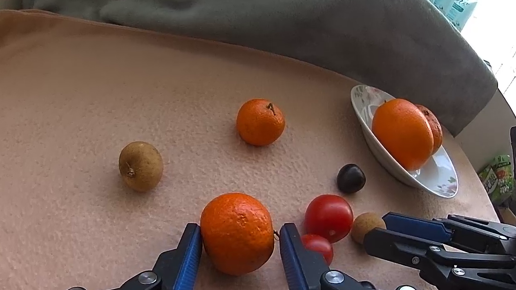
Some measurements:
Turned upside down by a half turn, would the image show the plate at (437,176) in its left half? Yes
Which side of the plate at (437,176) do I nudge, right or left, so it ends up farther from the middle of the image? Left
